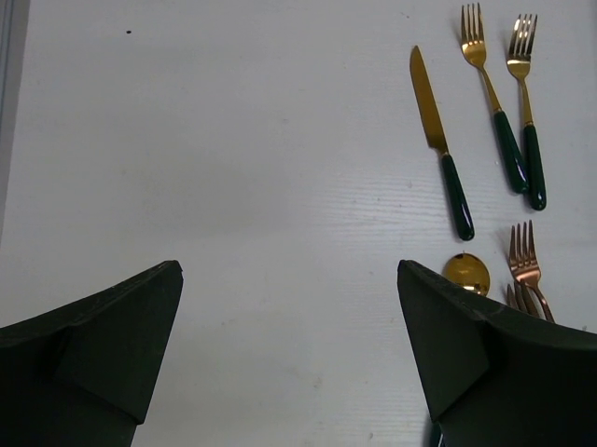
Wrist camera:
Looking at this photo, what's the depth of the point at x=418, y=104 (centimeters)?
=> 35.2
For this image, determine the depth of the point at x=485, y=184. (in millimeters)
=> 346
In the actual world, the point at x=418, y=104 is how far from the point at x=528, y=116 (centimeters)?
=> 10.9
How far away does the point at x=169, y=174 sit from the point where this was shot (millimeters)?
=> 332
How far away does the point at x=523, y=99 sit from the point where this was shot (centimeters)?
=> 35.6
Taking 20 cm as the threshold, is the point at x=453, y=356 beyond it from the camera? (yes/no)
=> No.
